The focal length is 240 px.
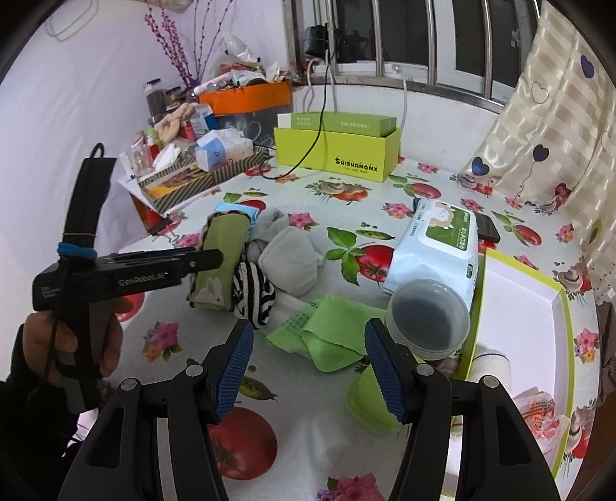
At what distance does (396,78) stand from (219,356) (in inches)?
26.34

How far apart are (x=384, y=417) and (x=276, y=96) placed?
2.442ft

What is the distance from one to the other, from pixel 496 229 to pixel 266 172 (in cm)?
50.3

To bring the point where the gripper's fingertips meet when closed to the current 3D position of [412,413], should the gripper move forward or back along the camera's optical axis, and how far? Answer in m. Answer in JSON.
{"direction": "back", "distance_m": 0.069}

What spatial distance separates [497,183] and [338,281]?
0.486 m

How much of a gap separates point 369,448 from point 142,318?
0.940ft

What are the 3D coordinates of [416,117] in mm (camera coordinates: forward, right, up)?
(460, 270, 357)

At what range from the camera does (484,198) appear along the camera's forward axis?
0.408 meters

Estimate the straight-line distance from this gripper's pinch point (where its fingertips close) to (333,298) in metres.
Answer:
0.101

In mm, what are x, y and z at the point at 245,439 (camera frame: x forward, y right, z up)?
(149, -50, -145)

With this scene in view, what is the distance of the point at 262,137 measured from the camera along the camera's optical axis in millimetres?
652

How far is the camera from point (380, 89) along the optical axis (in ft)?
1.532

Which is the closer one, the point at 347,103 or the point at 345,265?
the point at 345,265

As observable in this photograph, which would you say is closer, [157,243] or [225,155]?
[157,243]

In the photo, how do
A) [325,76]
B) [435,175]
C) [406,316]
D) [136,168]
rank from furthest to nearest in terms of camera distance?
1. [136,168]
2. [325,76]
3. [435,175]
4. [406,316]

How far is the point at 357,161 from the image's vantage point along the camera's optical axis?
0.447 metres

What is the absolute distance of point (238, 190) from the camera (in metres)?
0.460

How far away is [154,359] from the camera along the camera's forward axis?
0.661 ft

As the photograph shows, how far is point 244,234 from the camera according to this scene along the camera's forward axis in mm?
261

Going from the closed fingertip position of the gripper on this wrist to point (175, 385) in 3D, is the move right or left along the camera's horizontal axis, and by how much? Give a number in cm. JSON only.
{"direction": "left", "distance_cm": 4.7}

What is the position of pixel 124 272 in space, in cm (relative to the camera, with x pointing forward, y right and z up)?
(11.8, -11.7, -0.6)

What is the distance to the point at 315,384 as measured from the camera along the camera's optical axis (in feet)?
0.606

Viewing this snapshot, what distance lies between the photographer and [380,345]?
93 mm

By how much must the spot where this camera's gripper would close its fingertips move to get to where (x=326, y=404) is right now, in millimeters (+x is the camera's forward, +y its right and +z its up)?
(42, 15, -81)

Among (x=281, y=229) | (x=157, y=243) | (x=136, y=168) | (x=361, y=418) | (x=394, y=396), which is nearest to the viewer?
(x=394, y=396)

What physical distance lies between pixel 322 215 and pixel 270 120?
47.0 centimetres

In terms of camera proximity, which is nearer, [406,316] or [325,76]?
[406,316]
